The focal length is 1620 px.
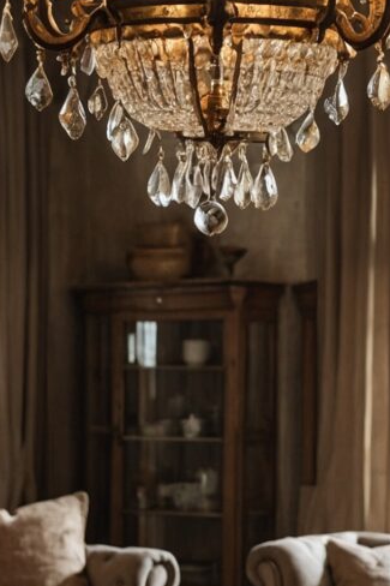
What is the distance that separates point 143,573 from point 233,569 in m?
1.32

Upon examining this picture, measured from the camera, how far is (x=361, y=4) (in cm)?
772

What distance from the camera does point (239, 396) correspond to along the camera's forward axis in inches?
310

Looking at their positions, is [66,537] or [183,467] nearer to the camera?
[66,537]

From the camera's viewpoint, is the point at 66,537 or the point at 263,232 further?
the point at 263,232

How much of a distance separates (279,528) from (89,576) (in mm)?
1572

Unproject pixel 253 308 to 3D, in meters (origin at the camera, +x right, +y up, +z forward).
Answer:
(0.29, -0.07, 7.95)

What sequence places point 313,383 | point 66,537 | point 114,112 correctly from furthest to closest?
1. point 313,383
2. point 66,537
3. point 114,112

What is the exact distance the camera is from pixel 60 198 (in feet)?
28.7

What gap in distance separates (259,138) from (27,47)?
457cm

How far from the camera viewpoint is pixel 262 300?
799 cm

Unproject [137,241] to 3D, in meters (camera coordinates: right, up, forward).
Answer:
(-0.30, 0.27, 8.52)

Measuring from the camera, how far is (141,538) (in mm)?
8097

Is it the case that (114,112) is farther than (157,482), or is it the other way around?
(157,482)

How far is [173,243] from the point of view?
8227 millimetres

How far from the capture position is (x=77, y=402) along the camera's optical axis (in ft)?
28.6

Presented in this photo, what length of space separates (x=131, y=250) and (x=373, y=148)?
1504 mm

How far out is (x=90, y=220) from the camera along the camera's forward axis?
8.86 metres

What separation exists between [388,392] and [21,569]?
6.46 feet

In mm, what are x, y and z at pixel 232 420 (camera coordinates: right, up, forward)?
(180, -617, 7845)

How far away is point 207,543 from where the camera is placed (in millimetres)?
7915

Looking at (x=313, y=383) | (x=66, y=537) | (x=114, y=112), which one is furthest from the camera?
(x=313, y=383)

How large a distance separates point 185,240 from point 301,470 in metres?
1.31
